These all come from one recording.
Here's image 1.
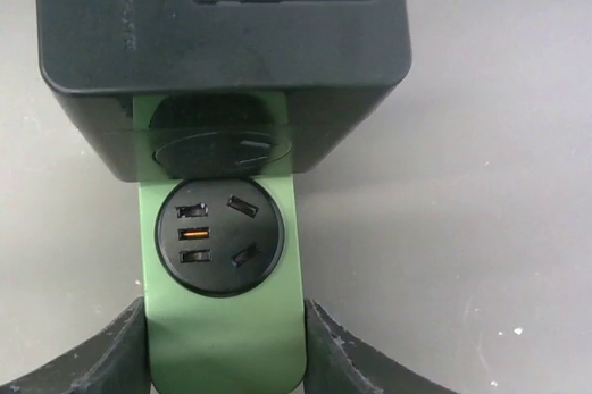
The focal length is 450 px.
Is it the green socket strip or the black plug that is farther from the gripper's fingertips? the black plug
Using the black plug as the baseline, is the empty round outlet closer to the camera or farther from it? farther
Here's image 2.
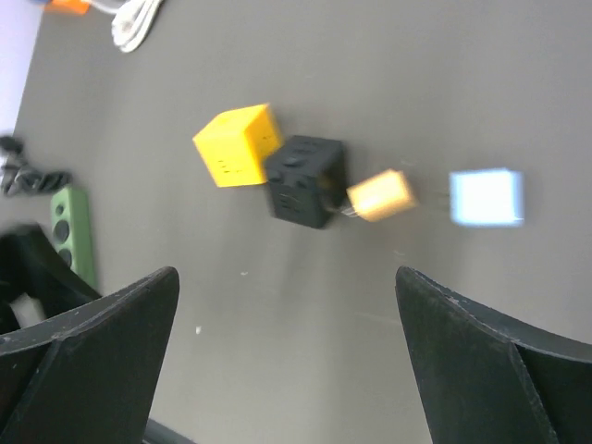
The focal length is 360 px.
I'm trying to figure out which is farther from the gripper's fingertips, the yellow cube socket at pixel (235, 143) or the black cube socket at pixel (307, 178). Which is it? the yellow cube socket
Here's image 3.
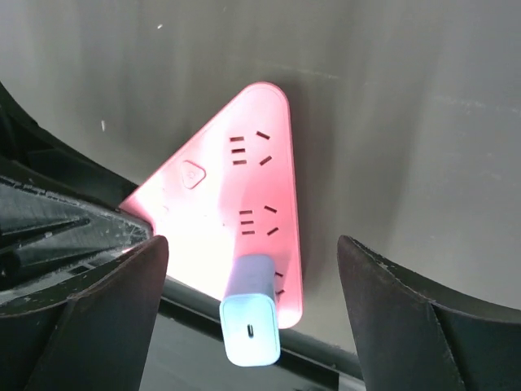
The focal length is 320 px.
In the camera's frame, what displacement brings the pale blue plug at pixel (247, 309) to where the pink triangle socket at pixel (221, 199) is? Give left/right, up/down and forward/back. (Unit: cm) left by 1.5 centimetres, up by 5.2 centimetres, forward by 2.7 centimetres
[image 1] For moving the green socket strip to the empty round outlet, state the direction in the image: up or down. up
